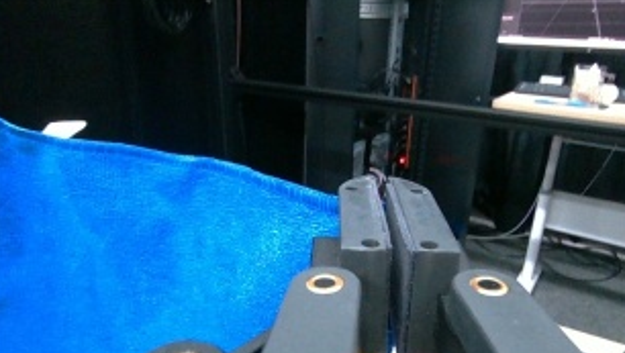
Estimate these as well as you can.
In this image, the depth of the point at (186, 31) is roughly 1.52 m.
The photo places the point at (429, 139) at a depth of 2.00 m.
The point at (378, 123) appears at a camera distance of 2.03 m.
The camera's distance to the point at (429, 41) is greater than its distance to the point at (317, 74) by 0.34 m.
